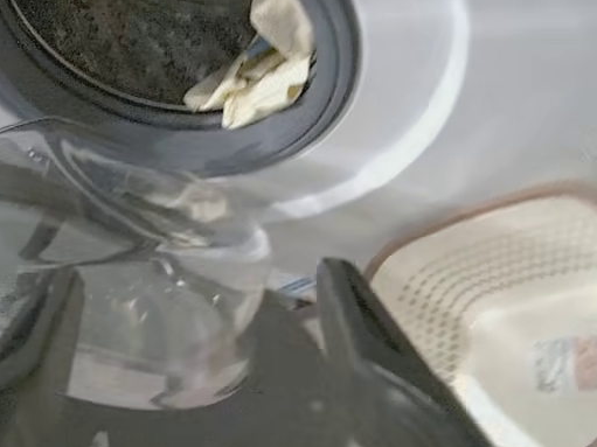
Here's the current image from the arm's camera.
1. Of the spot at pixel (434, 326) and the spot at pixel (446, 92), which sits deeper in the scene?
the spot at pixel (434, 326)
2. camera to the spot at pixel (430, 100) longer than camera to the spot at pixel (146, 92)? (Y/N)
N
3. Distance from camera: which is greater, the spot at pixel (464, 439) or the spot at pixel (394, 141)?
the spot at pixel (394, 141)
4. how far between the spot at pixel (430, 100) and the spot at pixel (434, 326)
0.316 meters
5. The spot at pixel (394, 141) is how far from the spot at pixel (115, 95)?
0.289 meters
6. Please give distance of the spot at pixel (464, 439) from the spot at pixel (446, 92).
0.416 meters
